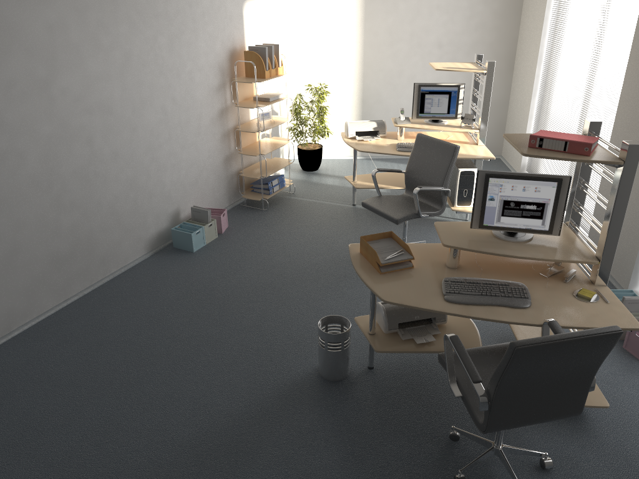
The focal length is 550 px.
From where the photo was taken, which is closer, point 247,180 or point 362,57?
point 247,180

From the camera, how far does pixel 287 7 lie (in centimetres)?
687

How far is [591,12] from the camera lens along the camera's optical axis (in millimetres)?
5187

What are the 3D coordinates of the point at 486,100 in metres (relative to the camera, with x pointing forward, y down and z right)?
(5.48, -1.38, 1.65)

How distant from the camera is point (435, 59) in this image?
7115 millimetres

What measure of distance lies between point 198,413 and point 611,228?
8.46 ft

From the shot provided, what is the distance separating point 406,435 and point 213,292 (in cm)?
208

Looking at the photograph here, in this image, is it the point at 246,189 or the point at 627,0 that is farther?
the point at 246,189

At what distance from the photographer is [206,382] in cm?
355

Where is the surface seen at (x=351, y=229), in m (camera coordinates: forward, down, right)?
(5.60, -0.10, 0.33)

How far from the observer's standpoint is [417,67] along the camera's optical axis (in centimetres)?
716

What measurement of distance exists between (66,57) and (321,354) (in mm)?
2786

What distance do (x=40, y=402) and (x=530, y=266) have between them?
3.12 metres

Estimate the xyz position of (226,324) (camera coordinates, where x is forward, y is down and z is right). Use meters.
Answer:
(4.14, 0.63, -0.69)

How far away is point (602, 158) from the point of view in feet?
9.50

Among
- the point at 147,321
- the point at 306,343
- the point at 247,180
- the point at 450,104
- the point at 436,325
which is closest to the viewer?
the point at 436,325

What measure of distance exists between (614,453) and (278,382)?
1.96m

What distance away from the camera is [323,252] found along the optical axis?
5.17 m

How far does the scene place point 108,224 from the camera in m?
4.64

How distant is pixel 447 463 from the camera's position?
9.71ft

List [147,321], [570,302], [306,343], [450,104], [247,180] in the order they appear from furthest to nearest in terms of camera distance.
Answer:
[247,180] > [450,104] > [147,321] > [306,343] > [570,302]

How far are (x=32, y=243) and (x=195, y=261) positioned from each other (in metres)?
1.40

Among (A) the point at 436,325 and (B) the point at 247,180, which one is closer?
(A) the point at 436,325
